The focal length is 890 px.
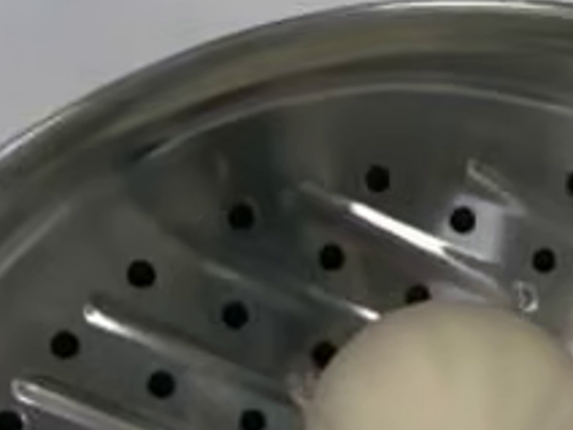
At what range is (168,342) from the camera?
0.225 meters

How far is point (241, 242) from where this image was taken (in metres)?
0.225

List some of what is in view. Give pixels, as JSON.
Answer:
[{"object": "bun", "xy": [452, 423]}]

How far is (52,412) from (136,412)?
20 mm

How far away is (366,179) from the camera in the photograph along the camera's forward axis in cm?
22.8

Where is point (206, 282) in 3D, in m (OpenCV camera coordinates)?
(-0.019, 0.017, 0.225)

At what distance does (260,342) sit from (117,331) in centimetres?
3.5

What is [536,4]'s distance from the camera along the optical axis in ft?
0.514

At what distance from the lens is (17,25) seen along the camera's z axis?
36.8cm

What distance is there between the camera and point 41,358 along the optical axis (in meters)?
0.222

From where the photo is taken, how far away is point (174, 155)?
0.728ft

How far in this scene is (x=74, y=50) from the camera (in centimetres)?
36.9

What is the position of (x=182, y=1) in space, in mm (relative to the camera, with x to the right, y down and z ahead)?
(-40, -85, 372)

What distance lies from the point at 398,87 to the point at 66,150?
0.097 m
